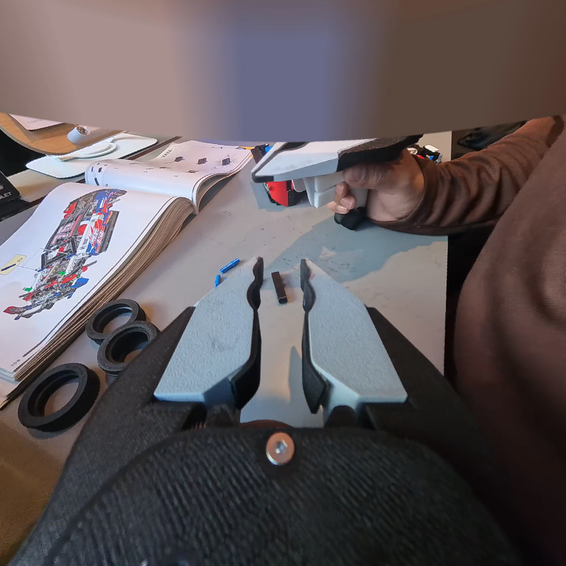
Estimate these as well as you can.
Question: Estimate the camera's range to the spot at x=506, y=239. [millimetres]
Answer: 168 millimetres.

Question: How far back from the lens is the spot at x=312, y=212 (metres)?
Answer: The spot at x=312, y=212 sits about 0.326 metres away.

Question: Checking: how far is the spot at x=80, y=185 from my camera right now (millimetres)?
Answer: I'd say 332 millimetres.

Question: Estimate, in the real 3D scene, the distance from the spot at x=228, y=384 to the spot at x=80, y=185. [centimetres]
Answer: The distance is about 41.1 centimetres.

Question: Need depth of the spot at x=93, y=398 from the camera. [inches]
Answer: It's 6.7 inches away.

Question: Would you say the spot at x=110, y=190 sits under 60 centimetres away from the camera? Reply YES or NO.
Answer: YES

